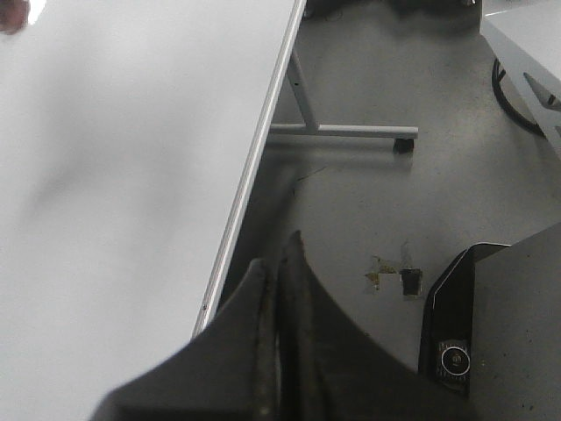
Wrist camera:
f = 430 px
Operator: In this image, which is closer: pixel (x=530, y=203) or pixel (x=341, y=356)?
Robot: pixel (x=341, y=356)
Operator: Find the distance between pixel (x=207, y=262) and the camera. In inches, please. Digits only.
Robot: 17.1
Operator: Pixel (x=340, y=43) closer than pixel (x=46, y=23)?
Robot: No
